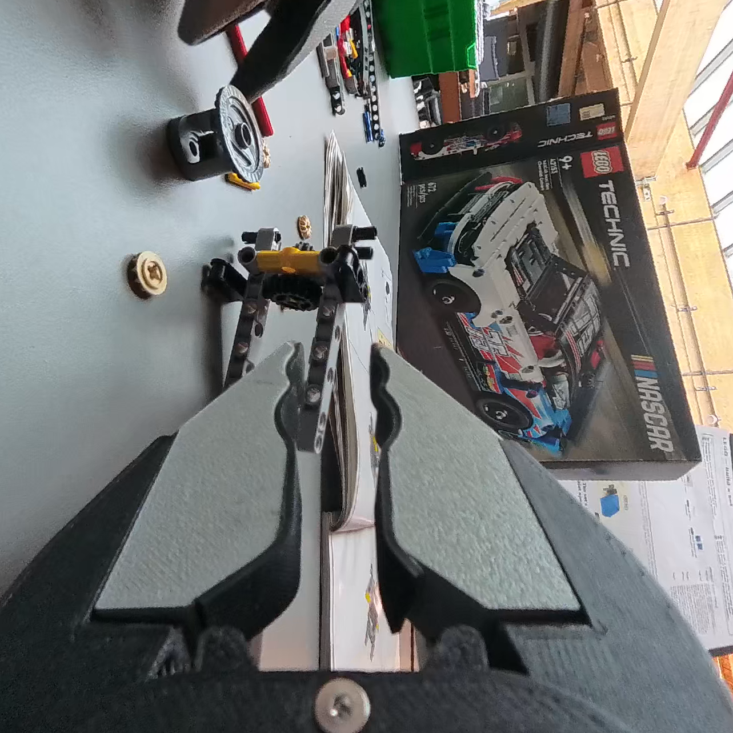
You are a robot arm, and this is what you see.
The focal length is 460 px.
distance from camera to the point at (383, 653): 34.9 centimeters
distance the point at (408, 528) to the point at (251, 492): 2.8 centimeters
nearer to lens (the point at (191, 383) / the point at (156, 625)): The point at (156, 625)
distant one of the point at (207, 104), the point at (408, 528): The point at (207, 104)
farthest of the point at (251, 492) and the point at (339, 215): The point at (339, 215)
the point at (191, 383) / the point at (383, 653) distance: 30.3 centimeters
